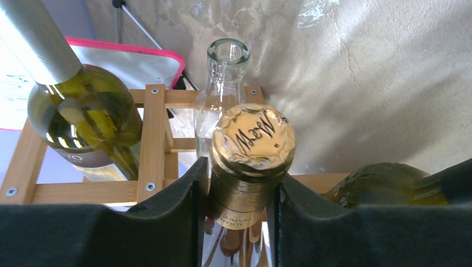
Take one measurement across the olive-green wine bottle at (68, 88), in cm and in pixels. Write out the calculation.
Physical size ~ 6.1 cm
Edge pixels: (32, 125), (92, 65)
Apparent size = sqrt((92 - 32)**2 + (125 - 65)**2) = 85 px
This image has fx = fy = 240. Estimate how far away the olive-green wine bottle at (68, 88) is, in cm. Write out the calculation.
Distance from the camera = focal length * physical size / apparent size = 240 * 6.1 / 85 = 17.2 cm
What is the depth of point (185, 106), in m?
0.257
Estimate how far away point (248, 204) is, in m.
0.110
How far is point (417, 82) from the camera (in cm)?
16.4
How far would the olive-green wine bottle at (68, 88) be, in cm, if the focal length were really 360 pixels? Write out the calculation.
Distance from the camera = focal length * physical size / apparent size = 360 * 6.1 / 85 = 25.8 cm
